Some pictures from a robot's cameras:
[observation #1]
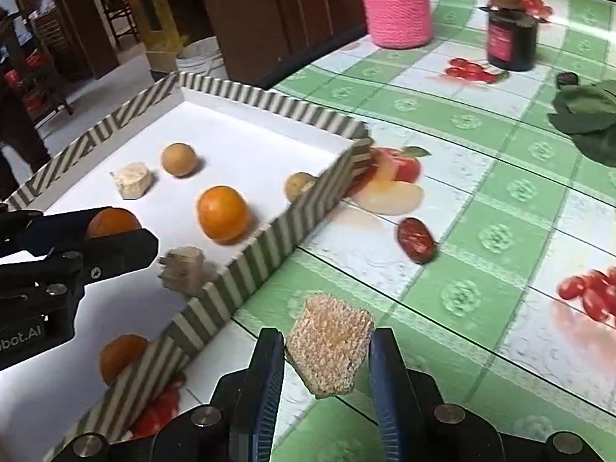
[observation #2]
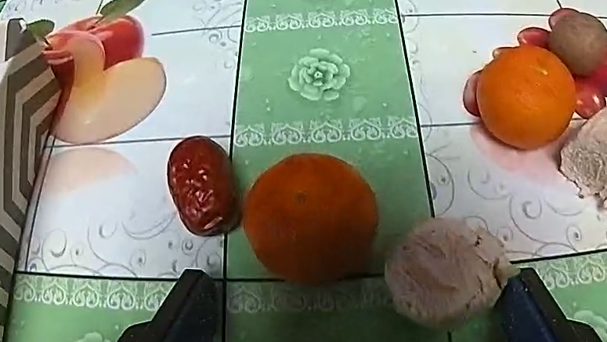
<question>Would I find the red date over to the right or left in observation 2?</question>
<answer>left</answer>
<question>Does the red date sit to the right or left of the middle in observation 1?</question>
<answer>right</answer>
